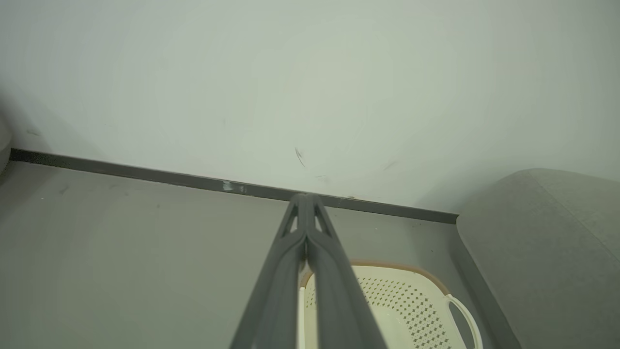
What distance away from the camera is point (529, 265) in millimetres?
419

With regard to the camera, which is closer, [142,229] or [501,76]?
[501,76]

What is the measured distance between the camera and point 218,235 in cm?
58.0

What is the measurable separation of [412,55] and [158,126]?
0.605 m

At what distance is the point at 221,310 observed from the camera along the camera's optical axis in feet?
1.489

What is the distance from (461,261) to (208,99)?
29.28 inches

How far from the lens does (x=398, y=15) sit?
429 mm

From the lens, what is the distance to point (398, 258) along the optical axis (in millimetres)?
637

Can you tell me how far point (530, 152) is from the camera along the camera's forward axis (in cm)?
60.8

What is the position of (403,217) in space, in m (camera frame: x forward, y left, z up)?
(0.765, -0.303, -0.157)

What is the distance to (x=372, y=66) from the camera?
1.596 feet

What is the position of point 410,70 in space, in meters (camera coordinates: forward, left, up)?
(0.488, -0.211, 0.209)

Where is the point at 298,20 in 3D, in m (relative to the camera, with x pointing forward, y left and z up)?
(0.437, 0.021, 0.281)

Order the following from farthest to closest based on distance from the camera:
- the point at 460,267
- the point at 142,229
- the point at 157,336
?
the point at 460,267
the point at 142,229
the point at 157,336

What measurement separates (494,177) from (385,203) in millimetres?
314

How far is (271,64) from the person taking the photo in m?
0.487

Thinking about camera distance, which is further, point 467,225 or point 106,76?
point 467,225

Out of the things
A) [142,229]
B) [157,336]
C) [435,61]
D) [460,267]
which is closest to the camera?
[157,336]

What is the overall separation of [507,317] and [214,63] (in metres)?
0.779

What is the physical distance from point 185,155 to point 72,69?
0.980 feet

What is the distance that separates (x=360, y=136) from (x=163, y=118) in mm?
482

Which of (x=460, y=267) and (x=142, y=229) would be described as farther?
(x=460, y=267)

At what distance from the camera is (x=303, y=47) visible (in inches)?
18.37
